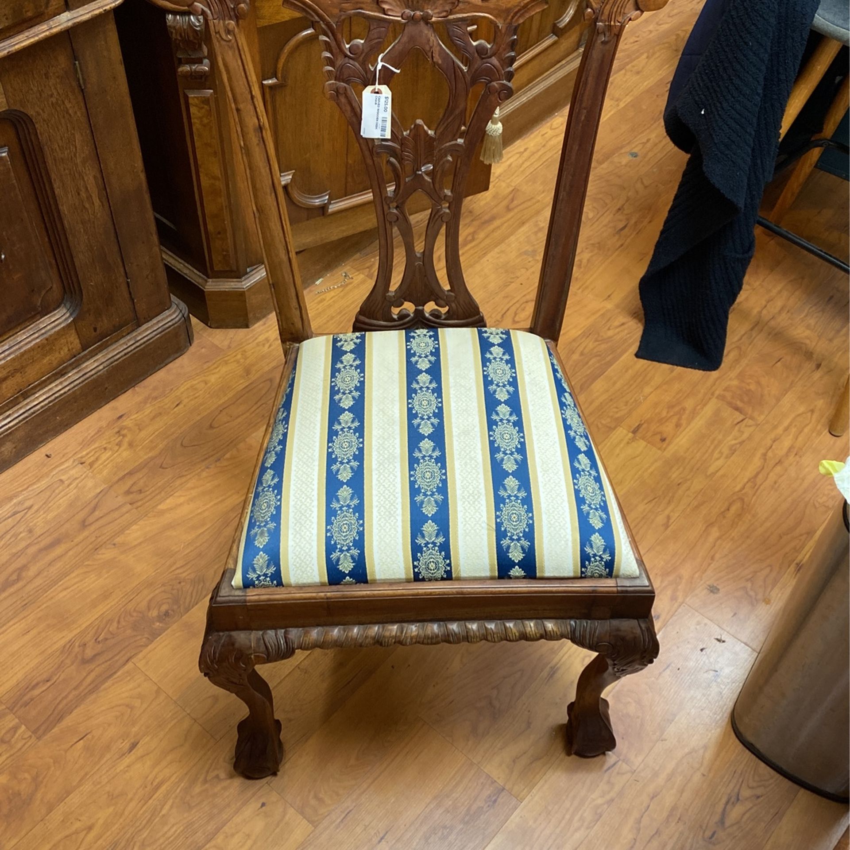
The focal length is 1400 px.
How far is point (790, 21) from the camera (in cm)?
216.7
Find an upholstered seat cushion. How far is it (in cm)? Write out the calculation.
Position in the image: (430, 467)
Endpoints: (260, 467), (604, 471)
Span in pixels = √((604 − 260)² + (471 − 467)²) = 344 px
Actual span ≈ 42.9 cm
Depth = focal length × actual span ÷ span in pixels = 1400 × 42.9 ÷ 344 = 174.6 cm
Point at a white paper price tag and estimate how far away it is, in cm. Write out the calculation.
Position in the image: (376, 112)
Endpoints: (375, 138), (378, 86)
Span in pixels = √((378 − 375)² + (138 − 86)²) = 52 px
Actual span ≈ 6.4 cm
Depth = focal length × actual span ÷ span in pixels = 1400 × 6.4 ÷ 52 = 172.3 cm
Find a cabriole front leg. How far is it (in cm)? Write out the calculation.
Position in the image: (252, 691)
Endpoints: (234, 631), (265, 776)
Span in pixels = √((265 − 234)² + (776 − 631)²) = 148 px
Actual span ≈ 19.0 cm
Depth = focal length × actual span ÷ span in pixels = 1400 × 19.0 ÷ 148 = 179.7 cm
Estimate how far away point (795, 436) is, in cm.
245.5
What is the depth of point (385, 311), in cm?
195.9
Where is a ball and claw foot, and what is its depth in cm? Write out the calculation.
Position in the image: (256, 751)
Endpoints: (249, 717), (260, 778)
Span in pixels = √((260 − 249)² + (778 − 717)²) = 62 px
Actual span ≈ 8.7 cm
Depth = focal length × actual span ÷ span in pixels = 1400 × 8.7 ÷ 62 = 196.5 cm
